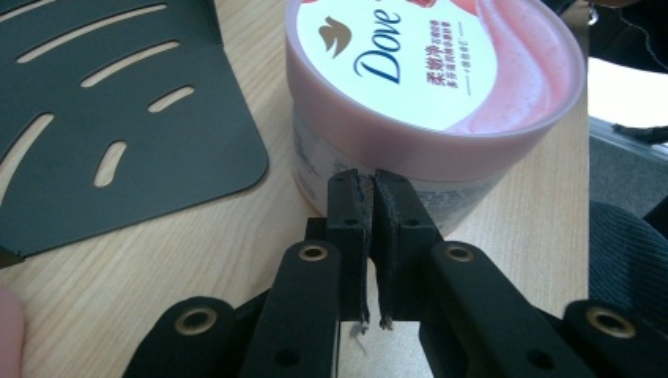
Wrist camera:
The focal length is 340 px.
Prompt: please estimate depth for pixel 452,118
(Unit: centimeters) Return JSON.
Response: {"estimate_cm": 8.7}

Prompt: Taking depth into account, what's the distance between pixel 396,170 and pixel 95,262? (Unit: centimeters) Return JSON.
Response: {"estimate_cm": 11.8}

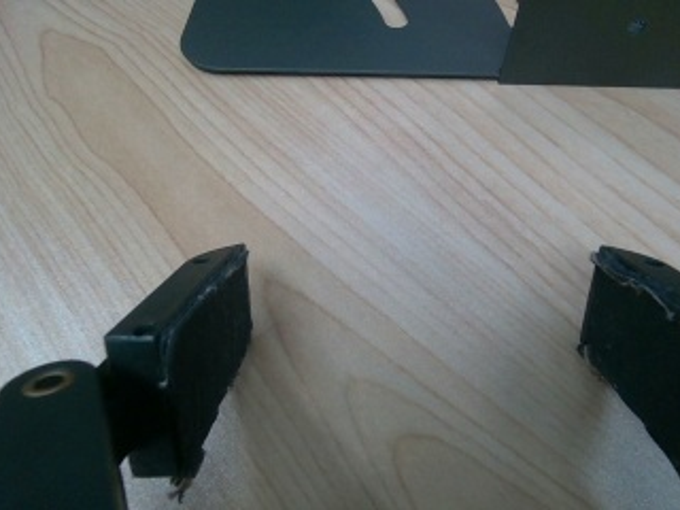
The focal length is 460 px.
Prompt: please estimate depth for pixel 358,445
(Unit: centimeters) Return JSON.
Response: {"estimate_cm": 9.3}

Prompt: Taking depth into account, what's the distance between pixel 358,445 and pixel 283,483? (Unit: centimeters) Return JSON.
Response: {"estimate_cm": 1.6}

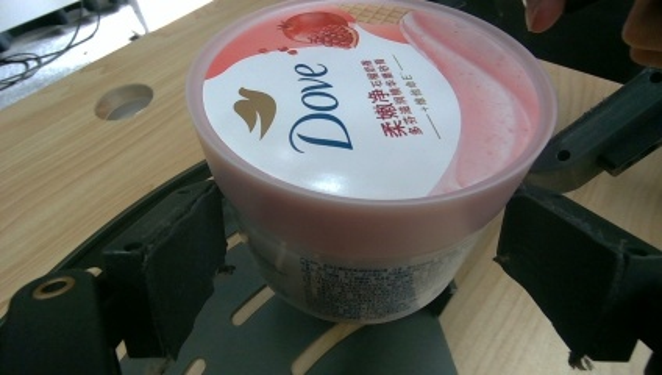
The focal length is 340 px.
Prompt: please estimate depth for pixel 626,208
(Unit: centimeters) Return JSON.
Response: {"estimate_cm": 20.5}

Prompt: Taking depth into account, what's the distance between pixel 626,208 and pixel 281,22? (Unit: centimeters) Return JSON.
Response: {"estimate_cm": 23.1}

